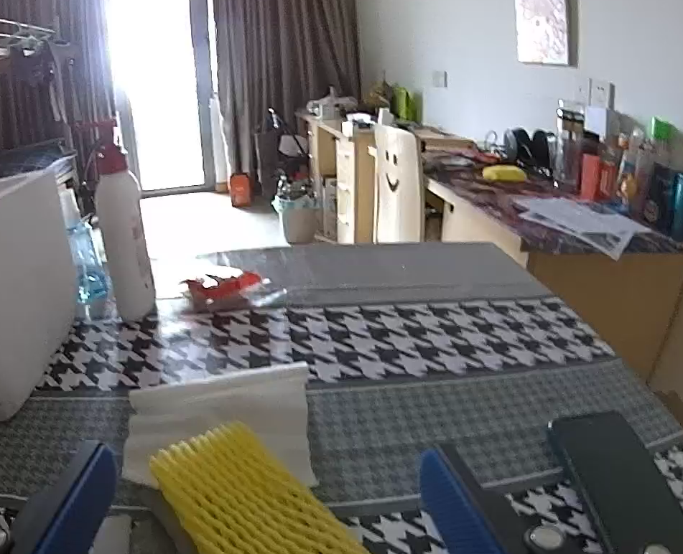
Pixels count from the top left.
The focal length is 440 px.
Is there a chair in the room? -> Yes, a pale wooden chair stands by the desk.
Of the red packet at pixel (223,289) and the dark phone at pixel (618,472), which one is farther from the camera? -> the red packet
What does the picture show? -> A gripper's blue-sided fingers reach over a covered table holding yellow foam netting, a folded white tissue, a phone and a pump bottle, with a cluttered desk and a bright glass door behind.
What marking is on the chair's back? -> It has a smiley face with two eyes and a curved mouth.
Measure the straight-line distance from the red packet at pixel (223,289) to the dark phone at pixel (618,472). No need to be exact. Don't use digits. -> three hundred fifty-six millimetres
